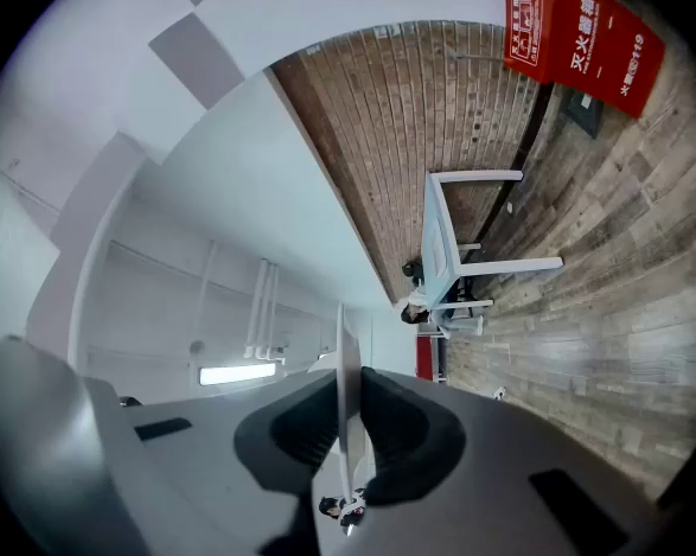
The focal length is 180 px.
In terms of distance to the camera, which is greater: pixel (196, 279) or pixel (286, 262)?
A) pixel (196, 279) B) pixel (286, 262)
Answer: B)
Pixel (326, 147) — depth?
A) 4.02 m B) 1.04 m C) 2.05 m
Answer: B)
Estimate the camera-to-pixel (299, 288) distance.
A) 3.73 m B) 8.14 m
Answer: A)
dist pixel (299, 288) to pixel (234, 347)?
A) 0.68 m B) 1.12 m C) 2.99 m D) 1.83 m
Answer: D)
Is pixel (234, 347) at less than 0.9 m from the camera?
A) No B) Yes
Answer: A)
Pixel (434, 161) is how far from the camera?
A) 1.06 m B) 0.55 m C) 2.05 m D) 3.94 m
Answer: A)
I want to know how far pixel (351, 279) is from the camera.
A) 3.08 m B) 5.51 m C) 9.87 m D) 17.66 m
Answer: A)
